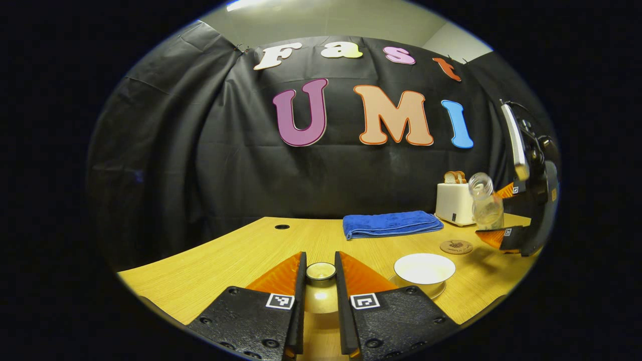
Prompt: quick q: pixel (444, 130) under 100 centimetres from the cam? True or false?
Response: true

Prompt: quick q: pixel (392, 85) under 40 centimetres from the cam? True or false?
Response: false

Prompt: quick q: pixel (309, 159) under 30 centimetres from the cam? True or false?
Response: false

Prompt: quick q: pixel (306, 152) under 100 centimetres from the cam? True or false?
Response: true

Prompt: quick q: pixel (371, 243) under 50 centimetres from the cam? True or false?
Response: true

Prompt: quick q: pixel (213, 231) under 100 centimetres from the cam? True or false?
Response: true

